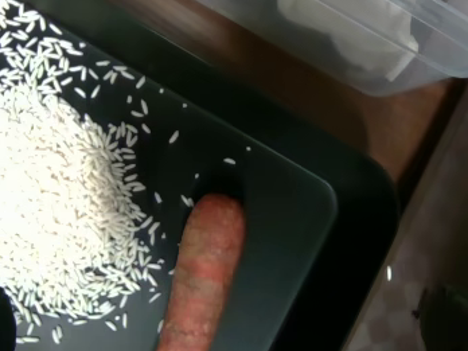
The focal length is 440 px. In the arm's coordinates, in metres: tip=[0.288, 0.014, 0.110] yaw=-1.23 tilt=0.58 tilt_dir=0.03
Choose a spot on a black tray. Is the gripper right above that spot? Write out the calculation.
Black tray: pixel (314, 188)
Where the gripper would land: (165, 246)
Offset right in the image ≈ 0.075 m
Offset up in the image ≈ 0.027 m
Image right, in the arm's axes = (cos(yaw), sin(yaw)) = (cos(-1.23), sin(-1.23)) = (0.334, -0.942)
Image up, in the arm's axes = (-sin(yaw), cos(yaw)) = (0.942, 0.334)
Move = offset right * image right + offset up * image up = 0.075 * (0.334, -0.942) + 0.027 * (0.942, 0.334) = (0.050, -0.062) m
Target = tip + move = (0.288, 0.014) + (0.050, -0.062) = (0.338, -0.048) m
Distance to move = sqrt(0.050^2 + (-0.062)^2) = 0.080 m
Lined up (within 0.02 m)? 0.080 >= 0.02, so no
